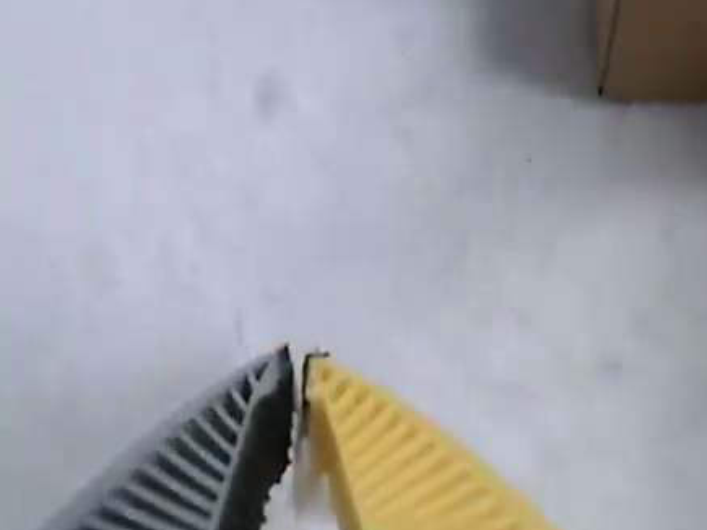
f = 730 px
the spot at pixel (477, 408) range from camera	18.6cm.
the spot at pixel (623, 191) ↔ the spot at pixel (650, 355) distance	4.7cm.
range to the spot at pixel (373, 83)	23.2cm.
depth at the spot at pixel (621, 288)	19.6cm.
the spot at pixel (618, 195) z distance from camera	20.7cm.
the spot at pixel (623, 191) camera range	20.7cm.
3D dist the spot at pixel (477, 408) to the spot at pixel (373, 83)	10.7cm.
